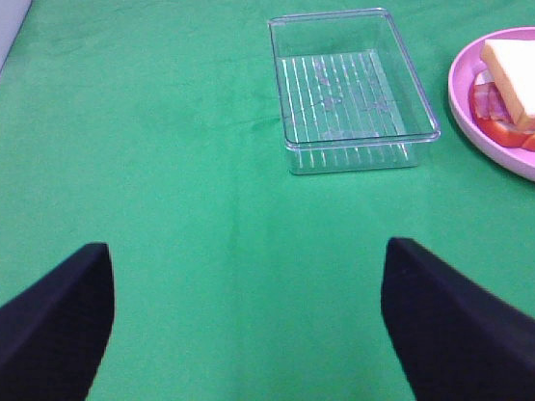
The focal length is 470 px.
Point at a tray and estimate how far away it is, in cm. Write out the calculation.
Position in the image: (421, 112)
Opposite edges: (279, 100), (419, 81)
Apparent size = √((419 − 279)² + (100 − 81)²) = 141 px
Physical size ≈ 14.1 cm
Depth = focal length × physical size ÷ apparent size = 470 × 14.1 ÷ 141 = 47.0 cm
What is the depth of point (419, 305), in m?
0.099
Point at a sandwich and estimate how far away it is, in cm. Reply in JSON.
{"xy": [522, 93], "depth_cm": 42.2}
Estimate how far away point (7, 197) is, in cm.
44.5
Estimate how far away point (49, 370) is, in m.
0.085
